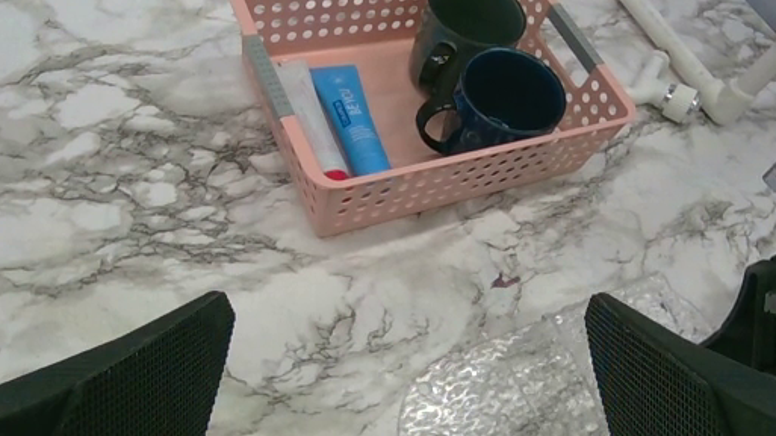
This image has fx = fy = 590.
Q1. From the camera's view, if the gripper moved a little leftward, would the space between it and the navy mug at (509, 99) get smaller or larger?
A1. Larger.

Q2. If the small blue tube at (336, 84) had been mistakenly moved to exactly where the navy mug at (509, 99) is, which way would it need to go back in the image, left or right?
A2. Left.

